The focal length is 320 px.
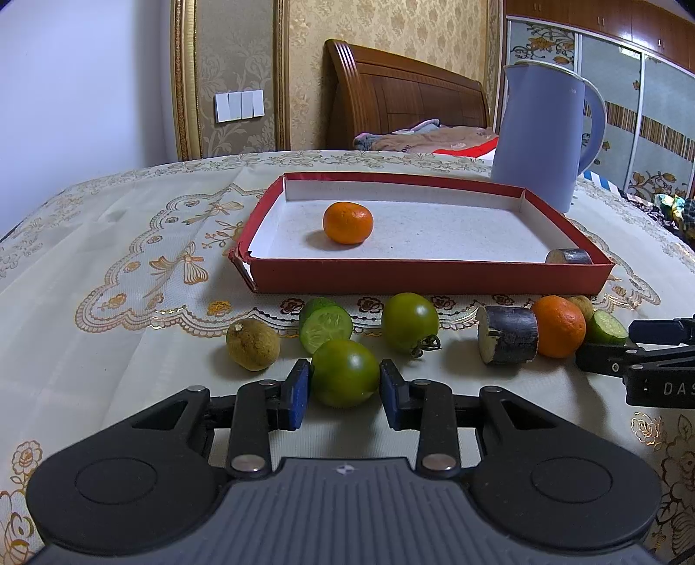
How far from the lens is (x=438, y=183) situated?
1.214ft

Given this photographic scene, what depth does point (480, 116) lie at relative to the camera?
2.136 m

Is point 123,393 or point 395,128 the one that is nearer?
point 123,393

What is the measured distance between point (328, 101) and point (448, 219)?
1.077m

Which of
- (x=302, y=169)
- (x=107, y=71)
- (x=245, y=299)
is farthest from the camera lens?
(x=107, y=71)

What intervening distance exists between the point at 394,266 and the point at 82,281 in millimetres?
283

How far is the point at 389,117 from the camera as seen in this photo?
1.308m

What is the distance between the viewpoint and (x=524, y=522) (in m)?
0.039

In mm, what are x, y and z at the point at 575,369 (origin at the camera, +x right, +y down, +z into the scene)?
(154, 54, 172)

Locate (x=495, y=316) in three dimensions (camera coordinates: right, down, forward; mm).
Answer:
(85, 16, 169)

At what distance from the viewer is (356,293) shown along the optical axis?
0.752ft

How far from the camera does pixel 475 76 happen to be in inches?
82.99

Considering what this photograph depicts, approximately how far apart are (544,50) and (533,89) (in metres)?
3.516

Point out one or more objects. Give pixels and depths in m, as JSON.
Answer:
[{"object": "gripped tomato", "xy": [345, 373], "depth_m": 0.133}, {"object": "cream embroidered tablecloth", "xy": [130, 244], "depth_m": 0.292}, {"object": "shallow red cardboard tray", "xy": [435, 275], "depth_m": 0.217}]

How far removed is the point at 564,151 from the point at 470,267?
351 millimetres

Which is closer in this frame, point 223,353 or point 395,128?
point 223,353

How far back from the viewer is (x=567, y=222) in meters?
0.291

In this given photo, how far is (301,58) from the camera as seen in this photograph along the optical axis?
969 millimetres
